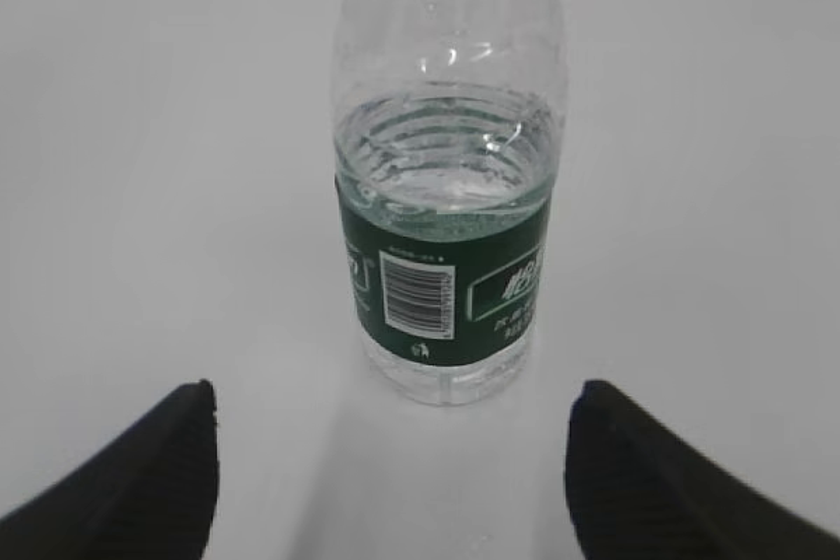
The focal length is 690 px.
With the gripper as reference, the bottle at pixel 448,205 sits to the right.
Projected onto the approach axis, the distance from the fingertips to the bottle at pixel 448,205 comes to 58 millimeters.
